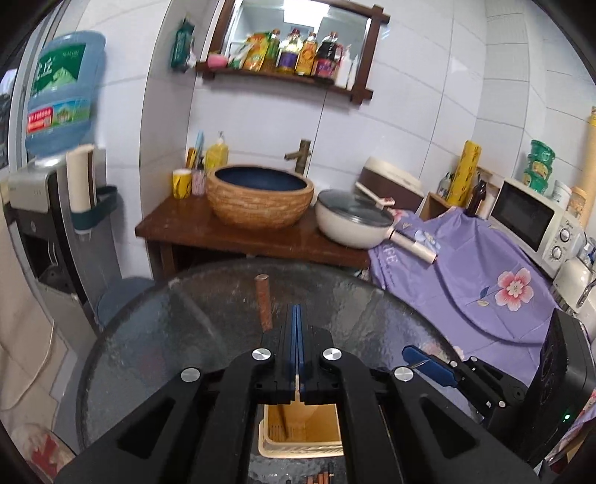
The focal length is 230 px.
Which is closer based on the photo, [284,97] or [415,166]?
[284,97]

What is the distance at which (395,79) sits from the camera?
79.2 cm

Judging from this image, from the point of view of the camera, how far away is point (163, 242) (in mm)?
672

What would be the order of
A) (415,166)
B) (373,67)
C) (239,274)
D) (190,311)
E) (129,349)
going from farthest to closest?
(415,166) → (373,67) → (239,274) → (190,311) → (129,349)

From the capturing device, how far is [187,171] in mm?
848

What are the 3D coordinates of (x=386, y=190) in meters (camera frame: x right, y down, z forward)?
(0.353, -0.239, 0.846)

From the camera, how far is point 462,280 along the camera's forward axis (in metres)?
0.691

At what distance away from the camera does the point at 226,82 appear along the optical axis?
77.4cm

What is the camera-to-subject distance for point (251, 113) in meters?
0.865

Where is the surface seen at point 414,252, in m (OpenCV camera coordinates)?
(0.391, 0.006, 0.695)

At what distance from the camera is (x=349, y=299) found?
0.553 meters

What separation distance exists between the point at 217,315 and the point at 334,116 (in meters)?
0.933

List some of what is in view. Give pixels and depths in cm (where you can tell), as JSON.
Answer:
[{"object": "basket", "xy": [298, 447], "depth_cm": 13.8}, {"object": "reddish-brown chopstick", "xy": [263, 302]}]

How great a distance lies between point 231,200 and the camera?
25.49 inches

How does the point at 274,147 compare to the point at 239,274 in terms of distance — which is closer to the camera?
the point at 239,274

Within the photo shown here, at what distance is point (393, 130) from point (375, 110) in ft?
0.449

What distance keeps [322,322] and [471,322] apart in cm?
55.8

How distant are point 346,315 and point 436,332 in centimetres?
25.5
